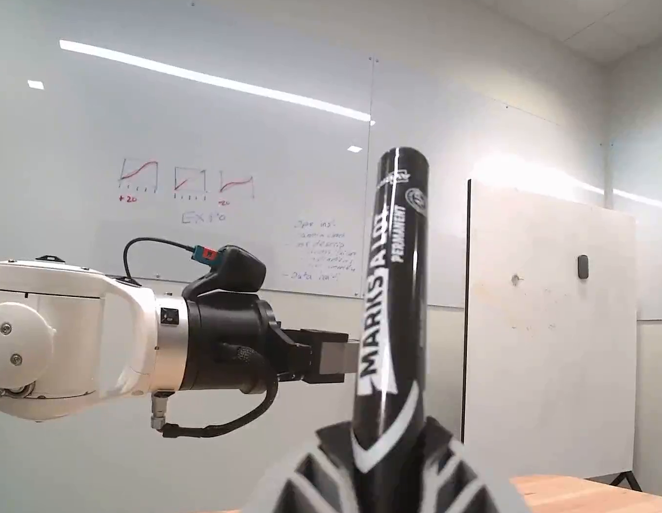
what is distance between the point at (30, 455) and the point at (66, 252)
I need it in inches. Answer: 29.8 in
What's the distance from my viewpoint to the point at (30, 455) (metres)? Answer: 1.625 m
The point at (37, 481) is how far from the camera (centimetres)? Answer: 161.7 cm
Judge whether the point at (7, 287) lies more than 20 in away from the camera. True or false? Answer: False
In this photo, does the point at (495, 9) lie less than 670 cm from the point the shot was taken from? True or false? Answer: True
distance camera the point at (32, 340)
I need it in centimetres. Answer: 28.3 cm
